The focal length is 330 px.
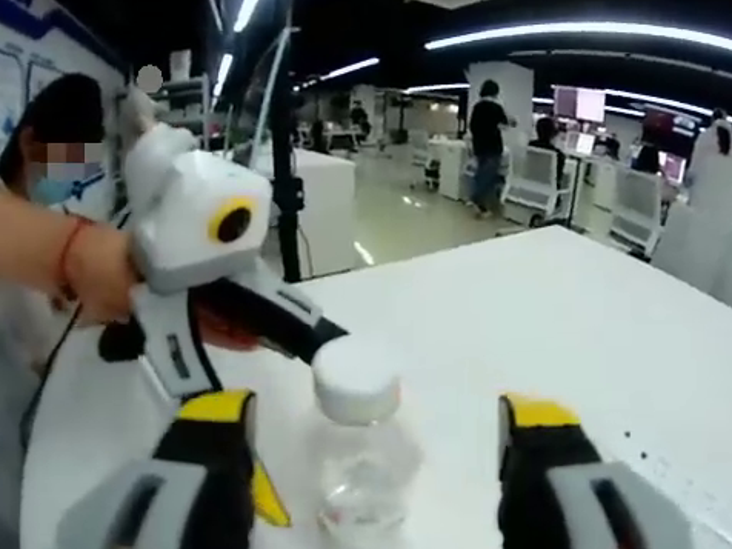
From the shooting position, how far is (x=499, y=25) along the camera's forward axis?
302.6 cm

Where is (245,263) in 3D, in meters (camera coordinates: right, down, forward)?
(-0.074, -0.006, 0.187)

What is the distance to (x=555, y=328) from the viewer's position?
1.320ft

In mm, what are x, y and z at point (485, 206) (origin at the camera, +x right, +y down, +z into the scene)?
(1296, -728, 3290)

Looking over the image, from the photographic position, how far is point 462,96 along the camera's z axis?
16.792ft

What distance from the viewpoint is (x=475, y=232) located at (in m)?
2.96

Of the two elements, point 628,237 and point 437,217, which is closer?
point 628,237

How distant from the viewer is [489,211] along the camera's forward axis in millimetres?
3295

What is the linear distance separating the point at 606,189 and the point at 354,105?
14.870 ft

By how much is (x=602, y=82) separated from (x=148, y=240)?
20.504 feet

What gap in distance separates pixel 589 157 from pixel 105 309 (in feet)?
11.87

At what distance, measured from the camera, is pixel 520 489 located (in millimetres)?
65

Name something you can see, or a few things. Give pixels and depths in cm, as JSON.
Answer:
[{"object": "cap", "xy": [357, 377], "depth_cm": 10.4}, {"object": "table", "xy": [637, 343], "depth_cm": 34.4}]

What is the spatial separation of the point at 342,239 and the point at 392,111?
14.292 ft

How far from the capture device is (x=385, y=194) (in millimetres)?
4279

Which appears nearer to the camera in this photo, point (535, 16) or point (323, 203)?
point (323, 203)

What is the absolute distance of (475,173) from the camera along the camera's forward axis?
323.8 cm

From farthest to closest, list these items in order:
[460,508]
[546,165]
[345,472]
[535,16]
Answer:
[535,16] → [546,165] → [460,508] → [345,472]
